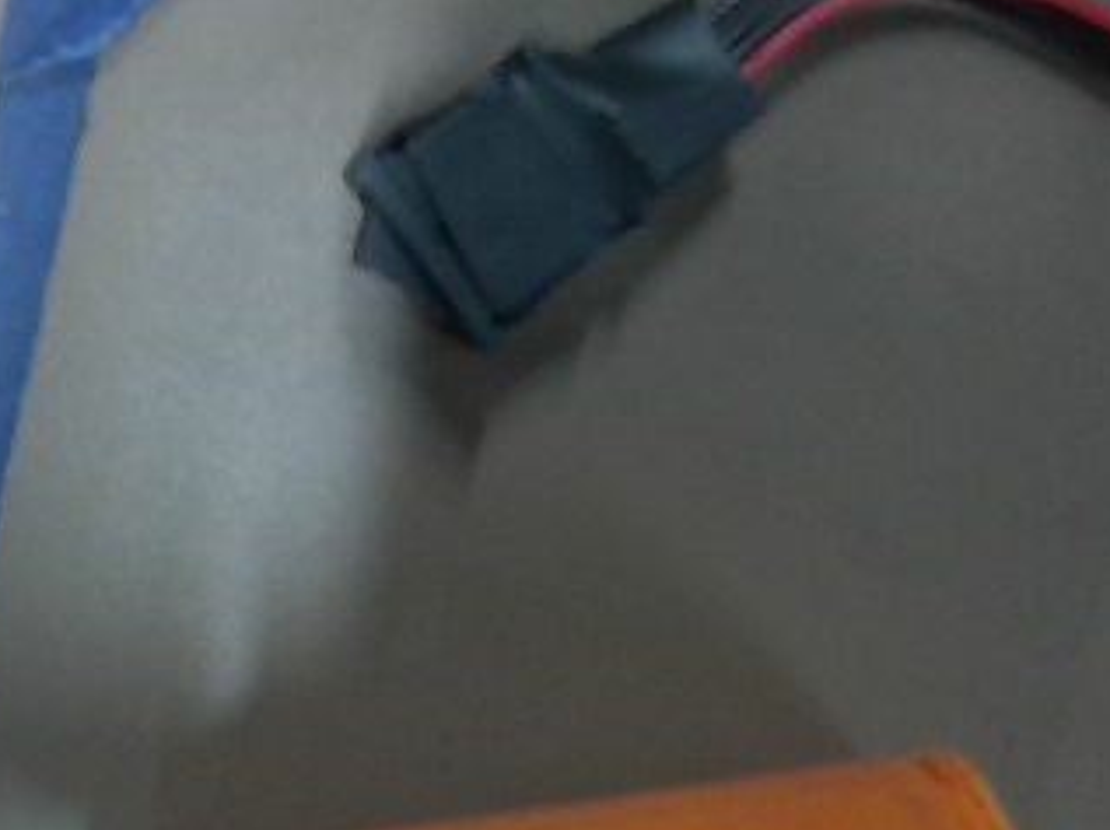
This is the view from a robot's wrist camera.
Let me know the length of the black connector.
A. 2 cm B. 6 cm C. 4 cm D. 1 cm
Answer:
C
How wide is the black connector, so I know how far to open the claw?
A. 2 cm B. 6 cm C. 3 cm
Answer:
A
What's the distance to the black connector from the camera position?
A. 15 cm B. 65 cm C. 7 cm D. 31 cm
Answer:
A
